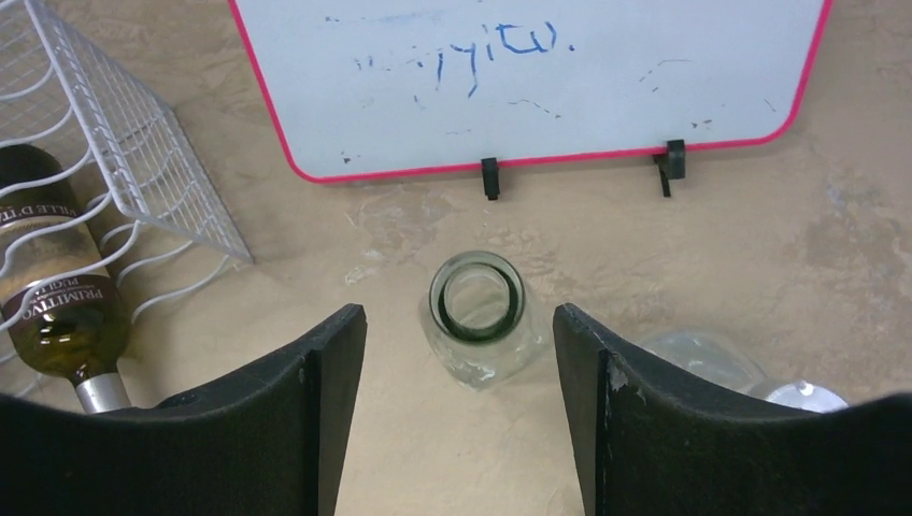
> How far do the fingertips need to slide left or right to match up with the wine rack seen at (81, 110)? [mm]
Left: 253 mm
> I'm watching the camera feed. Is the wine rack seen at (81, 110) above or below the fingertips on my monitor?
Above
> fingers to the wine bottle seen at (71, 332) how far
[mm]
372 mm
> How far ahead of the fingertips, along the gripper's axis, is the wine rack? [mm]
190 mm
